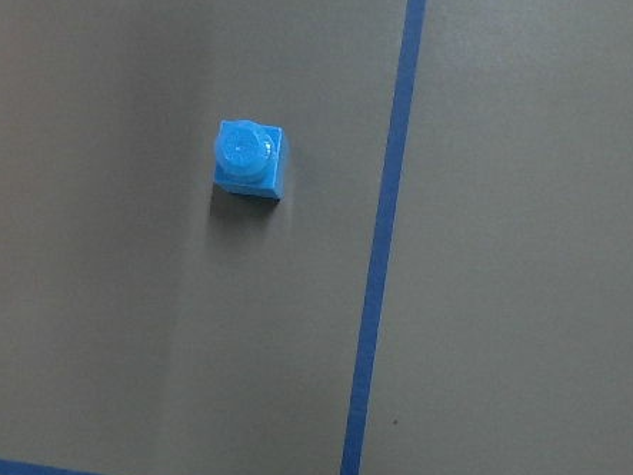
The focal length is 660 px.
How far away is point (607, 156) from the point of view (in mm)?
359

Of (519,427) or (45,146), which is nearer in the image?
(519,427)

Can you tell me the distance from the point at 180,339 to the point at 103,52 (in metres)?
0.17

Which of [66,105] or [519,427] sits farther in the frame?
[66,105]

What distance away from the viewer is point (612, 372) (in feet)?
1.15

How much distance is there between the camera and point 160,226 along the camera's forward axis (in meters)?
0.37

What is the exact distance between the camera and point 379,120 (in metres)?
0.37

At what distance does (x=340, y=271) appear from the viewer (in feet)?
1.19

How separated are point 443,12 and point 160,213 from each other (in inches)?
7.56

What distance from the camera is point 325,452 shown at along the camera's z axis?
354 mm

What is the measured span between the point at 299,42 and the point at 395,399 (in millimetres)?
204

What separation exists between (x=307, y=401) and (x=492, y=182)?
0.15 meters

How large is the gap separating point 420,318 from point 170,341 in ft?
0.45

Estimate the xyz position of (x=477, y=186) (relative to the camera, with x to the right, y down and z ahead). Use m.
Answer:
(0.088, -0.027, 0.361)

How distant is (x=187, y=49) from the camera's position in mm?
375

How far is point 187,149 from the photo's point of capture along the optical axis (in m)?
0.37

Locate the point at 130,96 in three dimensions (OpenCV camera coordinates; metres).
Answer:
(-0.105, -0.079, 0.374)

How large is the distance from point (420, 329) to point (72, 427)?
20.0 cm

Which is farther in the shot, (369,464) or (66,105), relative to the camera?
(66,105)

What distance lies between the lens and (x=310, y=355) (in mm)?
358

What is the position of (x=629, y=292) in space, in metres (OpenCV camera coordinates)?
(0.167, 0.029, 0.353)
